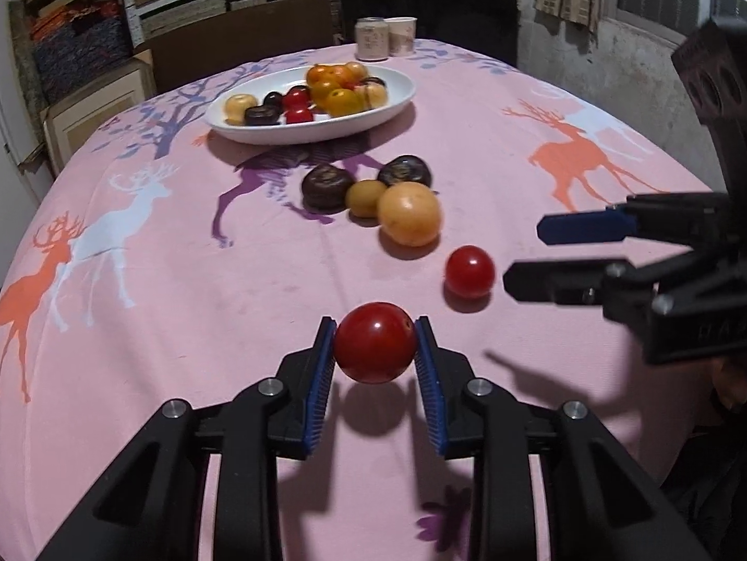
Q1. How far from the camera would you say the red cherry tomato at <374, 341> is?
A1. 4.0 in from the camera.

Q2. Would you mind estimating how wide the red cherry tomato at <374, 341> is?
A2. My estimate is 1.1 in.

